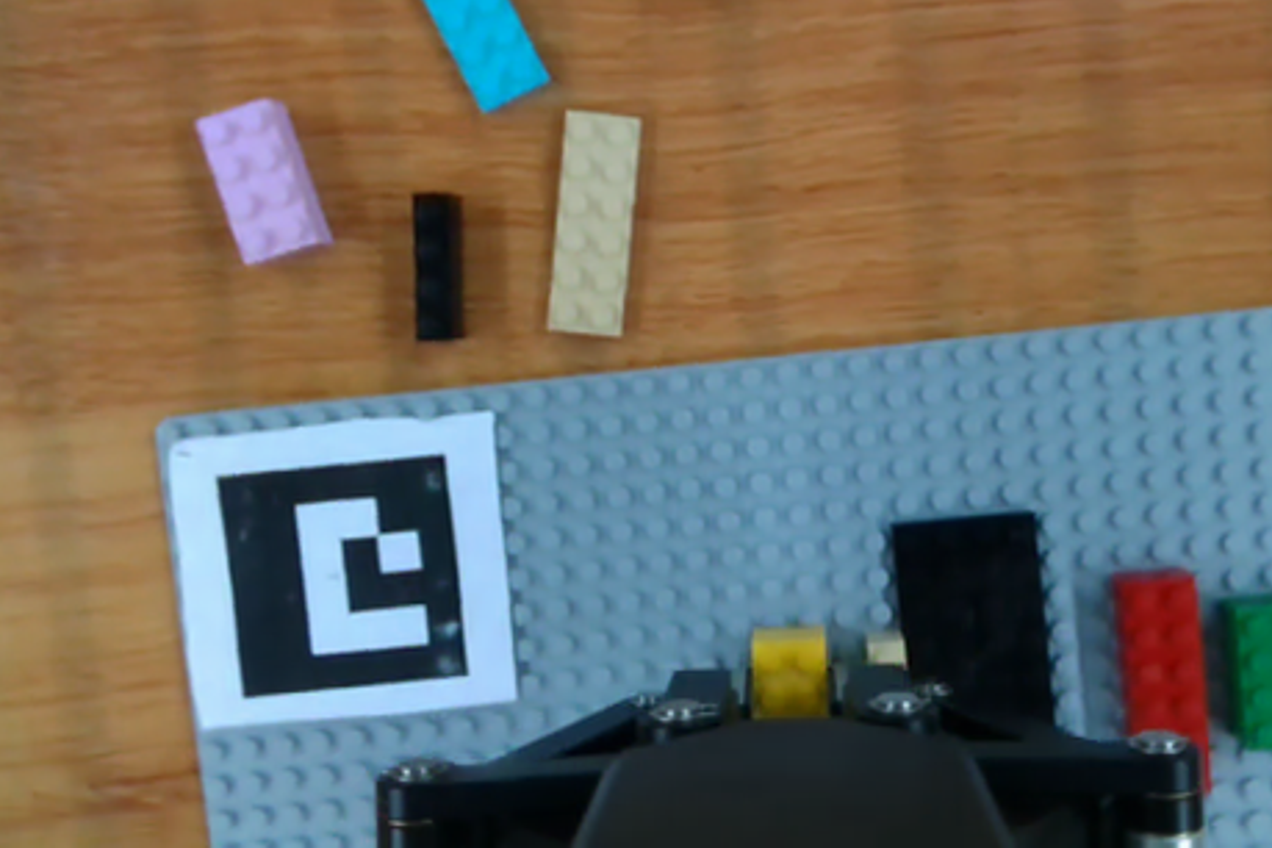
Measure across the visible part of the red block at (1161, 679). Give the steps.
True span ≈ 1.7 cm
Endpoints: (1124, 683), (1204, 675)
Span in pixels = √((1204 - 1124)² + (683 - 675)²) = 80 px
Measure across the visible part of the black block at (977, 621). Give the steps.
True span ≈ 3.1 cm
Endpoints: (902, 628), (1043, 616)
Span in pixels = √((1043 - 902)² + (628 - 616)²) = 142 px
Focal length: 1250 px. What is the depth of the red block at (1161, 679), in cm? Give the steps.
Distance from the camera = focal length · true span / span in pixels = 1250 · 1.7 / 80 = 26.6 cm
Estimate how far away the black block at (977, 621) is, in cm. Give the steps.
Distance from the camera = focal length · true span / span in pixels = 1250 · 3.1 / 142 = 27.3 cm
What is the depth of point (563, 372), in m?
0.281
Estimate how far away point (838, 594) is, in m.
0.283
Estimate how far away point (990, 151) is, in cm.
27.7
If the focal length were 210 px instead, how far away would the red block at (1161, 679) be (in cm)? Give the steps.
Distance from the camera = focal length · true span / span in pixels = 210 · 1.7 / 80 = 4.5 cm
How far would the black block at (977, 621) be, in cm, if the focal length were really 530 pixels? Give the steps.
Distance from the camera = focal length · true span / span in pixels = 530 · 3.1 / 142 = 11.6 cm
